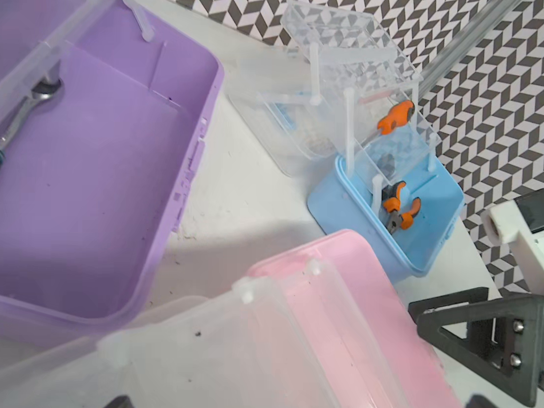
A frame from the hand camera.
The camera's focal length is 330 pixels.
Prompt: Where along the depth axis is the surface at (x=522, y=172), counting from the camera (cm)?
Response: I'd estimate 65.7 centimeters.

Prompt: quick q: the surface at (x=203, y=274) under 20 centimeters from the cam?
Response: no

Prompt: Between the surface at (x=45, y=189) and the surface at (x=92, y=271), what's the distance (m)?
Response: I get 0.071 meters.

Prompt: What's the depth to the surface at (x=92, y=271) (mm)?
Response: It's 243 millimeters away.

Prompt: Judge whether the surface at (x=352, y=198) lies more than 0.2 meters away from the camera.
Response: yes

